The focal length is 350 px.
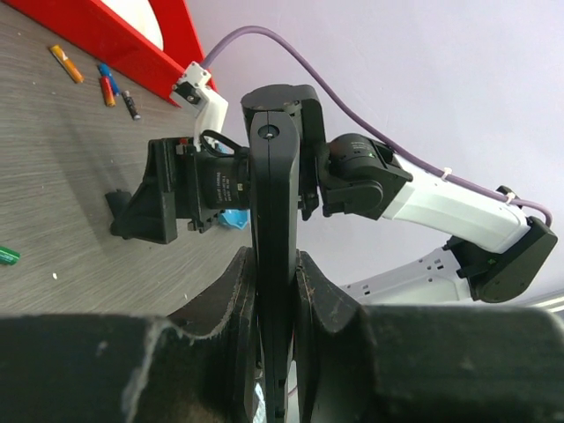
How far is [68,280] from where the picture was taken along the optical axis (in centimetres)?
29.8

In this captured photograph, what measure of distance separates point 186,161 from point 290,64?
0.52 meters

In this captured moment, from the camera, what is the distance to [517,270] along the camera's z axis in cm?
41.2

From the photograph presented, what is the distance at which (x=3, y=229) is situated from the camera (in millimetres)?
263

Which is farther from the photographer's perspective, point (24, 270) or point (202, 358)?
point (24, 270)

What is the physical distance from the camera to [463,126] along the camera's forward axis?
0.74m

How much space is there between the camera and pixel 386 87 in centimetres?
74.7

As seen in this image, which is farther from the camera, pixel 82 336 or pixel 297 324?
pixel 297 324

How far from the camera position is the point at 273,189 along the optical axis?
0.09m

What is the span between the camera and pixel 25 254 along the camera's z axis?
0.891ft

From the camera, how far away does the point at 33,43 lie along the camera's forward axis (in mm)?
370

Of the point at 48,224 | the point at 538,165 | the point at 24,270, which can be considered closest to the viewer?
the point at 24,270

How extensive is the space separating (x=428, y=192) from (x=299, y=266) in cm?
27.8

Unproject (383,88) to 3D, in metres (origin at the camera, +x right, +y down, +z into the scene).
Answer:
(0.219, -0.271, 0.748)

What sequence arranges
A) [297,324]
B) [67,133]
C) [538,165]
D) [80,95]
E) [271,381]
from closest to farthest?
[297,324] < [271,381] < [67,133] < [80,95] < [538,165]

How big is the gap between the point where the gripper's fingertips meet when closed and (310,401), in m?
0.08

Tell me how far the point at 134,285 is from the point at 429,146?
2.144 feet

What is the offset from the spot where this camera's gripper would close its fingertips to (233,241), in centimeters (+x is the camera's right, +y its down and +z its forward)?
(-9.2, 3.5, 52.4)

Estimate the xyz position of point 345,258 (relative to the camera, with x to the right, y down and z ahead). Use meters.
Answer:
(0.151, 0.108, 0.829)

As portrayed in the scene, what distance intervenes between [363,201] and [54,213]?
284 mm

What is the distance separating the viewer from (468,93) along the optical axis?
0.72 metres

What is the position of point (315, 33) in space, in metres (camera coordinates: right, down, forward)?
(0.070, -0.391, 0.748)

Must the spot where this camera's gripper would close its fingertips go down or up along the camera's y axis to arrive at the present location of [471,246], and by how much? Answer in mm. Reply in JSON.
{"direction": "down", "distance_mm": 24}

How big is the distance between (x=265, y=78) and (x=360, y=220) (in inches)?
15.28

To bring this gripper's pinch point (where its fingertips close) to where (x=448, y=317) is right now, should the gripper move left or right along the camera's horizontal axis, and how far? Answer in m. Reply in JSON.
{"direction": "right", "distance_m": 0.020}

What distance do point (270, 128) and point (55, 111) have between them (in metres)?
0.37

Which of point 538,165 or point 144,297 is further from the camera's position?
point 538,165
